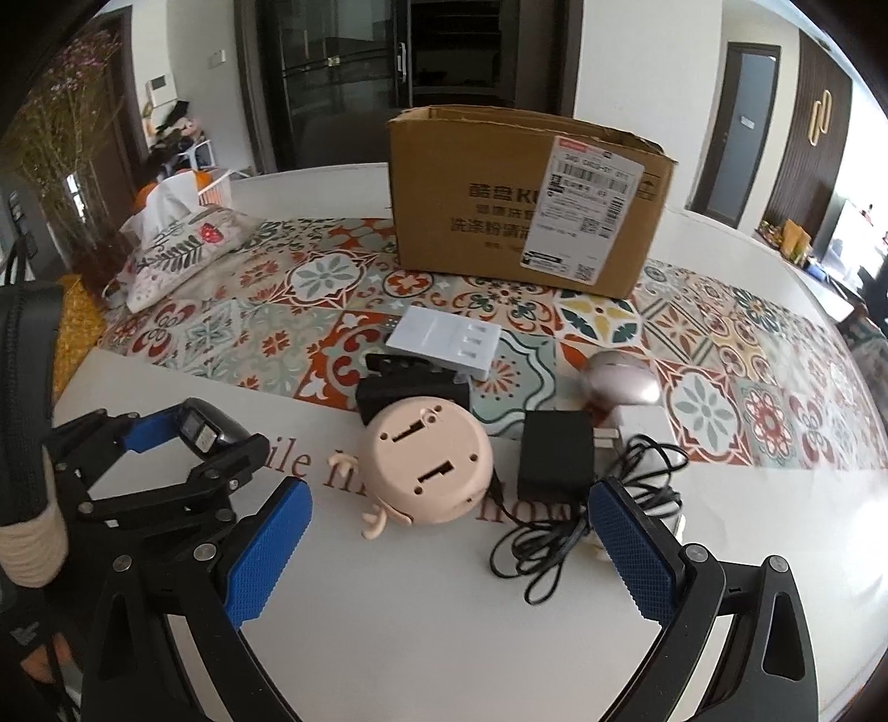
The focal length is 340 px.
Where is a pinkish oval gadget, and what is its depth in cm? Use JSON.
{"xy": [622, 384], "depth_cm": 20.8}
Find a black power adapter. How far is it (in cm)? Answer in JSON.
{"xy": [555, 453], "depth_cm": 17.4}
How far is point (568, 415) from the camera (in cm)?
18.8
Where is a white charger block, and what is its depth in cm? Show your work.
Position in the image: (444, 342)
Opposite edges: (395, 327), (494, 355)
Size in the image = √((494 - 395)² + (355 - 327)²) = 103 px
True size ≈ 7.7 cm
Depth = focal length · true size / size in the image = 340 · 7.7 / 103 = 25.4 cm
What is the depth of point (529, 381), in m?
0.24
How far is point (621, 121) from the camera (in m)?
0.96
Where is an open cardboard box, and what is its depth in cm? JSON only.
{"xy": [528, 206], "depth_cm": 24.8}
